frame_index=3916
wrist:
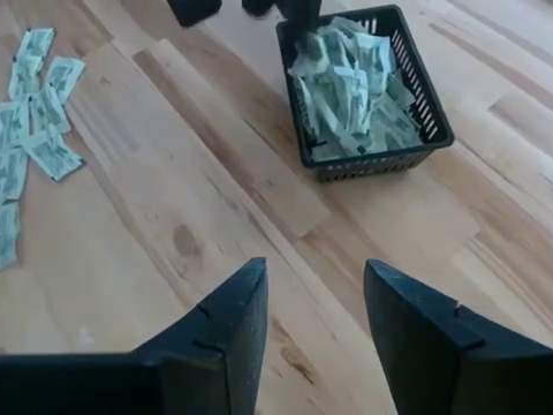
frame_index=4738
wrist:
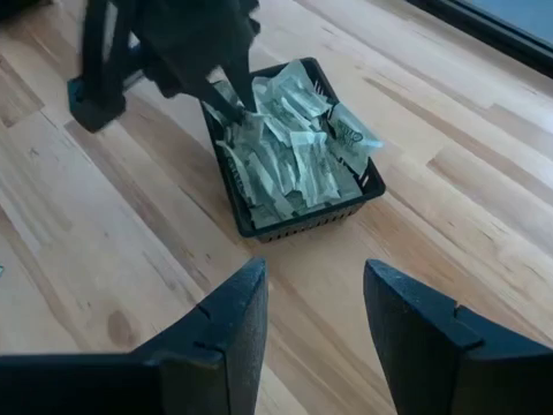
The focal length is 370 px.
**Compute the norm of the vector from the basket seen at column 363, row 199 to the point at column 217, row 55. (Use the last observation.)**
About 5.5 inches

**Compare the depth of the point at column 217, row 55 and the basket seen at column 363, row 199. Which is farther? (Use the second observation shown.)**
The basket seen at column 363, row 199

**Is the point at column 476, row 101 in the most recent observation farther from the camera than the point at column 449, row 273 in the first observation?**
Yes

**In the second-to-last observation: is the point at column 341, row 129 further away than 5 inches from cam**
Yes

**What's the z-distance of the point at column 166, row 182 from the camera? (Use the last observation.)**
About 13.9 inches

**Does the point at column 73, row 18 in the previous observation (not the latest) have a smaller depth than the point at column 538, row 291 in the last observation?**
No

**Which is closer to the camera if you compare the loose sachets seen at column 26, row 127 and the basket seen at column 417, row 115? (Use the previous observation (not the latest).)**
The basket

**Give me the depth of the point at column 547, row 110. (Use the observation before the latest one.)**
About 13.1 inches

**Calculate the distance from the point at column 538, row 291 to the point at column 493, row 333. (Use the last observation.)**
About 11.1 inches

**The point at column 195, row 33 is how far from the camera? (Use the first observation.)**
About 16.4 inches

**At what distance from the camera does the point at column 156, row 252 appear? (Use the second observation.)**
About 12.6 inches

